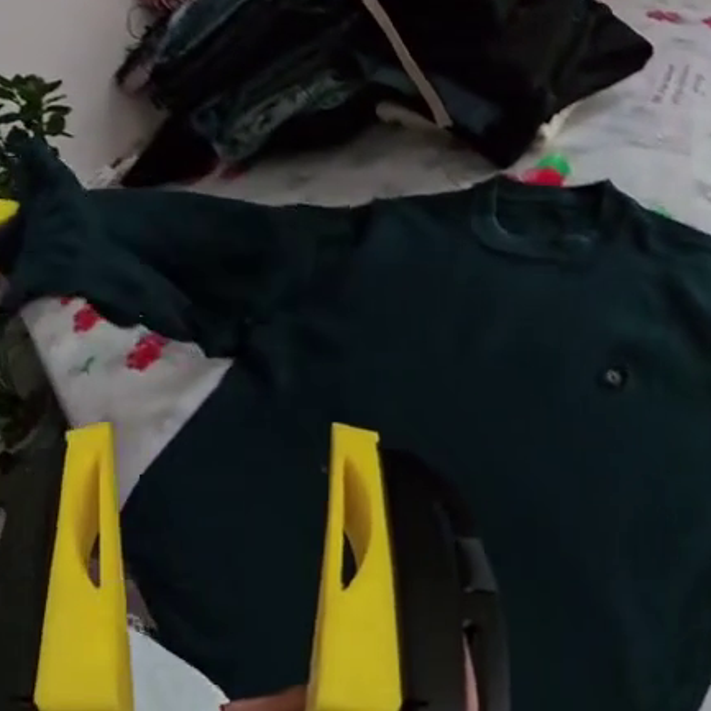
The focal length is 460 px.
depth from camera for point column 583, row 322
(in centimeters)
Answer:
34.5
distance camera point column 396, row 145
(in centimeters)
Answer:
62.4
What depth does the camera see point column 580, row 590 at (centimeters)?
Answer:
23.4
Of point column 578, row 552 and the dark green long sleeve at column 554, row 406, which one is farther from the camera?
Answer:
dark green long sleeve at column 554, row 406
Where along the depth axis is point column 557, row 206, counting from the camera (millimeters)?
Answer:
432
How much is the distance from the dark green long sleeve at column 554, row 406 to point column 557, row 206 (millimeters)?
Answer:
219
